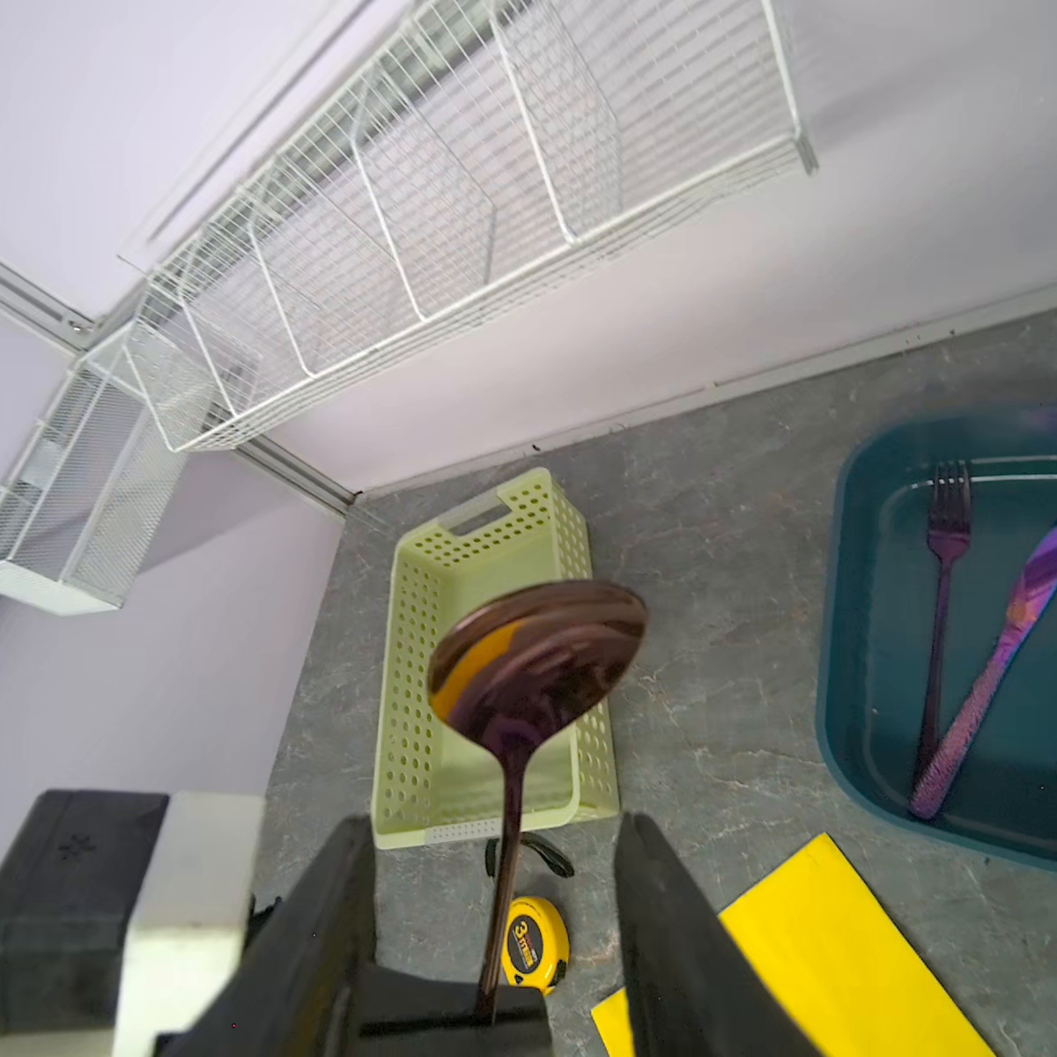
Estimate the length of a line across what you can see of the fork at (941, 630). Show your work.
Real span ~ 19.1 cm
Edges: (930, 762), (955, 463)
Span in pixels = sqrt((955 - 930)**2 + (762 - 463)**2) = 300 px
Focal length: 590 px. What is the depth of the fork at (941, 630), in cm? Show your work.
Depth = focal length * real span / span in pixels = 590 * 19.1 / 300 = 37.6 cm
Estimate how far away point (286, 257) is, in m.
0.557
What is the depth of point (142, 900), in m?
0.108
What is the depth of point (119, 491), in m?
0.579
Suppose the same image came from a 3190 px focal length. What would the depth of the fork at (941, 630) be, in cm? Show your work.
Depth = focal length * real span / span in pixels = 3190 * 19.1 / 300 = 203.1 cm
